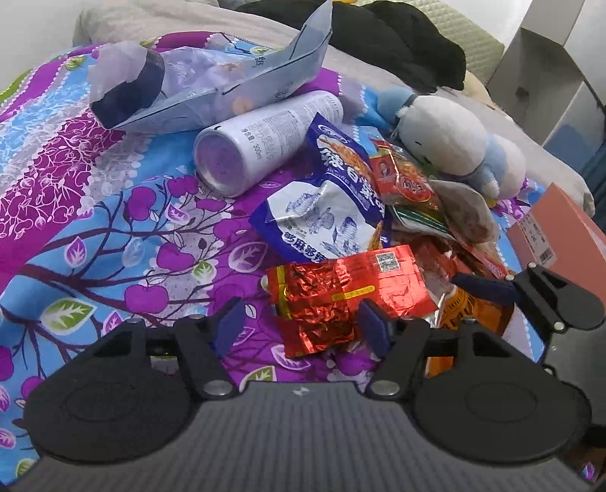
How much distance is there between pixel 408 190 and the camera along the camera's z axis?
0.840 feet

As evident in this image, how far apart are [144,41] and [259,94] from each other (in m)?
0.305

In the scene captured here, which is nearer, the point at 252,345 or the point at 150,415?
the point at 150,415

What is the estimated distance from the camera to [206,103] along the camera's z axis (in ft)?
0.624

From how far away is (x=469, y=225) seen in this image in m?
0.260

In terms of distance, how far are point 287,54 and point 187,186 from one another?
0.174 meters

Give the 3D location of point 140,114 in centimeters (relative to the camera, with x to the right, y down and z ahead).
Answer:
(-11.6, -8.8, 16.4)

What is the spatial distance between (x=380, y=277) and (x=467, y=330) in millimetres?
86

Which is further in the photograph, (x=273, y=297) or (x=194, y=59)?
(x=194, y=59)

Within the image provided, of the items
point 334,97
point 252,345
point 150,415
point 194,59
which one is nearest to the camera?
point 150,415

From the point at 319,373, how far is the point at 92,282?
0.132 meters

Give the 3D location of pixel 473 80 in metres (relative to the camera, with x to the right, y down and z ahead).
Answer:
(0.721, -0.667, 0.902)

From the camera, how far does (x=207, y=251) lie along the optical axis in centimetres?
17.1

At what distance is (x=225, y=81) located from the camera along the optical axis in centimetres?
23.8

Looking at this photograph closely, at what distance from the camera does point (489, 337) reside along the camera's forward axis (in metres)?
0.077

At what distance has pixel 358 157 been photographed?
265 mm

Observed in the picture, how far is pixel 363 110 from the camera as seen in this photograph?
1.188ft

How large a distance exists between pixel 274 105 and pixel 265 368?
0.216 meters

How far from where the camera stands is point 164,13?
371 mm

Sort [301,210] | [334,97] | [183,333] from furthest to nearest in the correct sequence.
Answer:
[334,97], [301,210], [183,333]

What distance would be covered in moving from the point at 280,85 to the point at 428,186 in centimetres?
18.3

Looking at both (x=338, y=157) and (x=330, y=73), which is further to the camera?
(x=330, y=73)

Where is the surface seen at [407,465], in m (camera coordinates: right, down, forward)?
(0.018, 0.040, 0.035)
